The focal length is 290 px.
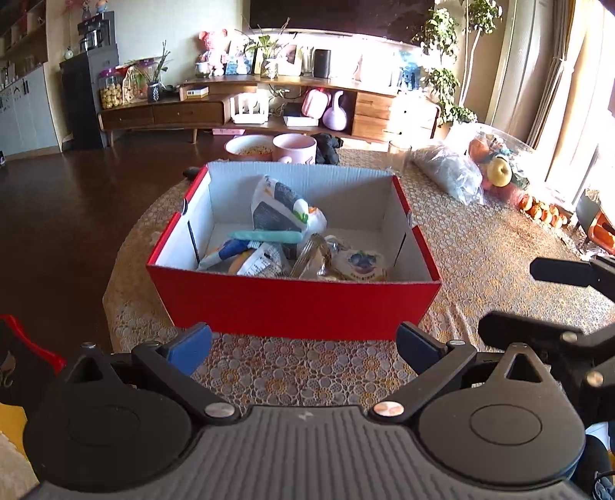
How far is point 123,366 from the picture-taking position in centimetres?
7.4

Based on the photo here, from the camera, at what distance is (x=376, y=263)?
34.6 cm

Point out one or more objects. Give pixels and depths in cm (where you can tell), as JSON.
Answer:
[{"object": "teal tube", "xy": [265, 235], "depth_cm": 34.6}, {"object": "snack bag", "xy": [285, 210], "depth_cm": 36.7}, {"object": "pink mug", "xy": [294, 148]}, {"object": "round blueberry pack", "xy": [361, 264], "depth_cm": 34.8}, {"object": "black cloth", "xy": [327, 144], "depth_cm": 61.5}, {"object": "bowl", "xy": [250, 148], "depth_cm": 60.0}]

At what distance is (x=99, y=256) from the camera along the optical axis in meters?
1.117

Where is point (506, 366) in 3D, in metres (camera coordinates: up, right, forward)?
(-0.034, 0.062, 0.068)

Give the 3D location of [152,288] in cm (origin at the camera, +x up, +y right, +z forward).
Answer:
(-4.5, -20.9, 35.4)

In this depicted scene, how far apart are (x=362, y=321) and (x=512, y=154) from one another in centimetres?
71.4

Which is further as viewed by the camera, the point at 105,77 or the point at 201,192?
the point at 105,77

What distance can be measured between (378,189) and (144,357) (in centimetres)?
39.0

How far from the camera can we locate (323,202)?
0.429m

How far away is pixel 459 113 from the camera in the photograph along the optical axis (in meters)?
1.448

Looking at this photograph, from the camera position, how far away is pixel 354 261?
35.0 centimetres

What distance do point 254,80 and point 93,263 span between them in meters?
1.418

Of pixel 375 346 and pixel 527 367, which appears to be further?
pixel 375 346

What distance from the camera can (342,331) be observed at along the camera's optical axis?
30.2 cm

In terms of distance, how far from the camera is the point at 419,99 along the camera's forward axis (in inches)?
59.00

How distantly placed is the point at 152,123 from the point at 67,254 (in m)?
1.184

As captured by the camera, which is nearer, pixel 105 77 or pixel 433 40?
pixel 433 40
